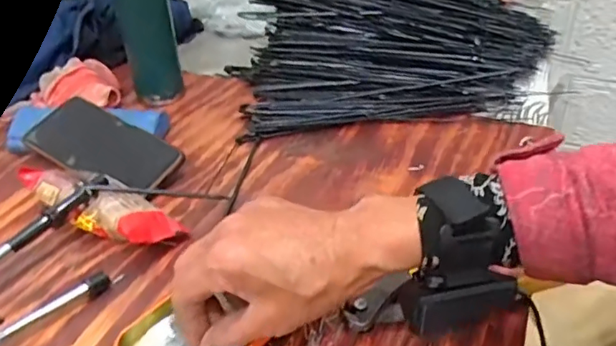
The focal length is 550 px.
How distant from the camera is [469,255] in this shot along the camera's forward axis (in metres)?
0.32

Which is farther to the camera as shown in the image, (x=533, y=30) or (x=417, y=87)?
(x=533, y=30)

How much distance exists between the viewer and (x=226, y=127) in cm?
63.1

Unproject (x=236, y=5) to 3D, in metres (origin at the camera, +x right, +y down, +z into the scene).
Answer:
(-0.117, -0.277, 0.914)

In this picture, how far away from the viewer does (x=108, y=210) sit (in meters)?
0.45

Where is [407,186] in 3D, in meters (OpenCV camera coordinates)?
(0.094, 0.013, 0.526)

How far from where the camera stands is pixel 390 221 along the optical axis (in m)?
0.32

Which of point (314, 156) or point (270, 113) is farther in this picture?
point (270, 113)

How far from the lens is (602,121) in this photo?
808mm

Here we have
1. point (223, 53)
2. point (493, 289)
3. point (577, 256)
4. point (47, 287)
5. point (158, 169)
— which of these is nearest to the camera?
point (577, 256)

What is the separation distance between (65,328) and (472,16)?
57.0 cm

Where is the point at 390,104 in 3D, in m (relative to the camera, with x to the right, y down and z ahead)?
(0.097, -0.081, 0.653)

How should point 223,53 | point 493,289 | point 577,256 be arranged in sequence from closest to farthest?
point 577,256 → point 493,289 → point 223,53

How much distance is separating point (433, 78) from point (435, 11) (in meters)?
0.09

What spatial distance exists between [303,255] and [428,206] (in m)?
0.08

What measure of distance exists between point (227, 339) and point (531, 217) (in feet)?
0.64

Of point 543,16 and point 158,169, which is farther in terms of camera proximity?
point 543,16

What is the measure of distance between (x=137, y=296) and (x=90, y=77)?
0.36m

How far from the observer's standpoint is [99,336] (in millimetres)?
391

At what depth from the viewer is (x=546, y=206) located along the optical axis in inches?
11.98

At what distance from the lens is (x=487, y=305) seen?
1.144 ft

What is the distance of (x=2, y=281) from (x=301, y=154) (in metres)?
0.29

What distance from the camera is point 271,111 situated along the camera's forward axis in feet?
2.10
